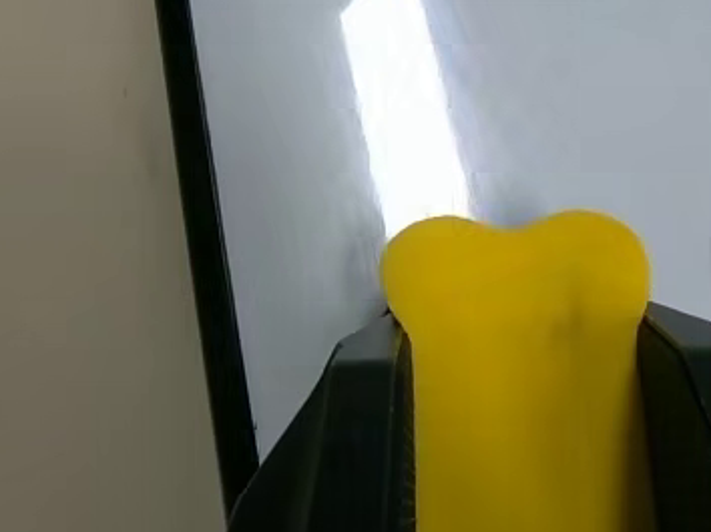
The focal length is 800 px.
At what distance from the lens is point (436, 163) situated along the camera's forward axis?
0.392 feet

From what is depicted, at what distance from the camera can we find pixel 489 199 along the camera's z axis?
11.8 centimetres

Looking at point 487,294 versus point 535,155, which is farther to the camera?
point 535,155

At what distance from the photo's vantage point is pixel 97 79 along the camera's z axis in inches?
4.69

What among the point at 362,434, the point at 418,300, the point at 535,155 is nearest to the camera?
the point at 362,434

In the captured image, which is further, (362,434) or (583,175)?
(583,175)

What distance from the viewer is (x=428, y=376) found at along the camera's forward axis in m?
0.090

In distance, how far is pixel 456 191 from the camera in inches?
4.66

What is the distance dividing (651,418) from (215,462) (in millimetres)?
56

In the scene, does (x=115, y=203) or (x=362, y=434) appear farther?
(x=115, y=203)

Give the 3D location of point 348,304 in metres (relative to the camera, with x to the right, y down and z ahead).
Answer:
(-0.001, 0.005, 0.112)

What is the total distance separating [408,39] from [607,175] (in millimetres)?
38

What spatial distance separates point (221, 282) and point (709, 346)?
0.064 meters

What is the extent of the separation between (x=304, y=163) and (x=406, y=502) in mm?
60

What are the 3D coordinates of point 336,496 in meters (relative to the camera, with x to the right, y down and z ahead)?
(-0.001, 0.019, 0.065)

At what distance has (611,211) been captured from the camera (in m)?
0.119

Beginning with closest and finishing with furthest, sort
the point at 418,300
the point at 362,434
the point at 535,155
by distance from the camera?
the point at 362,434
the point at 418,300
the point at 535,155

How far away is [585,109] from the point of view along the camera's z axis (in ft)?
0.404

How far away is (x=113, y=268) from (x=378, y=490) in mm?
61

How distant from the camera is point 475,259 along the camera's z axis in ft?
0.306

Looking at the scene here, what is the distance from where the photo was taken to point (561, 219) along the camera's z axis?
0.310 ft

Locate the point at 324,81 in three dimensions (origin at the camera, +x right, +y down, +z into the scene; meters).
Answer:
(-0.004, -0.028, 0.121)

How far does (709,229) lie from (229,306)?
0.073m
